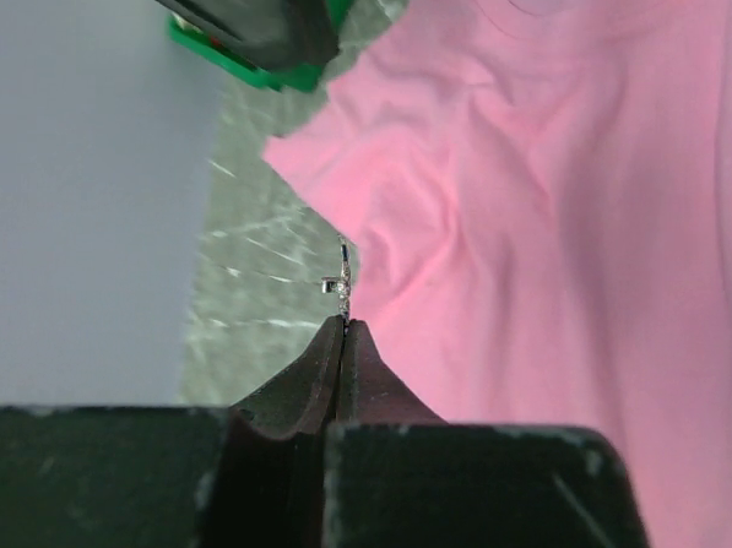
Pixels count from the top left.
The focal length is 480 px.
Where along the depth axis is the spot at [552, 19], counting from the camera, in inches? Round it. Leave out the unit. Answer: 11
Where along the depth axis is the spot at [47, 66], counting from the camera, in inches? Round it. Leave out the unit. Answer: 18
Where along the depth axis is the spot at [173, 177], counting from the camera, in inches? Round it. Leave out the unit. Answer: 22
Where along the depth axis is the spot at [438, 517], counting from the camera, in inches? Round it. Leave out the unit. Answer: 1
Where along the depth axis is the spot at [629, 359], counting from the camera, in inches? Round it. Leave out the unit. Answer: 9
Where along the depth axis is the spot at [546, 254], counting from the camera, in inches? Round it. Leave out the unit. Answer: 11
